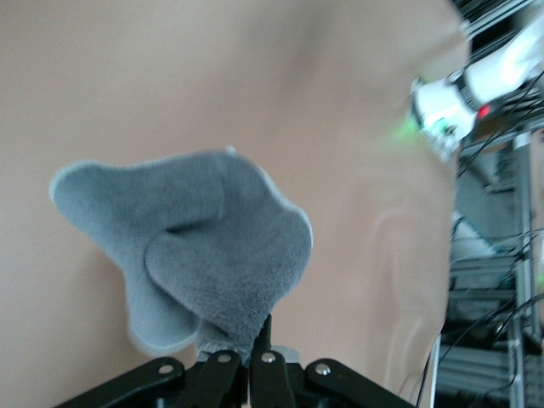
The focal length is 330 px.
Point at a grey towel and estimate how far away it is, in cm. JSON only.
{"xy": [208, 244], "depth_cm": 16.0}
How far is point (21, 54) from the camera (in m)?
0.41
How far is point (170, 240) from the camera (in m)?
0.16
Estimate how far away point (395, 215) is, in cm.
78.5
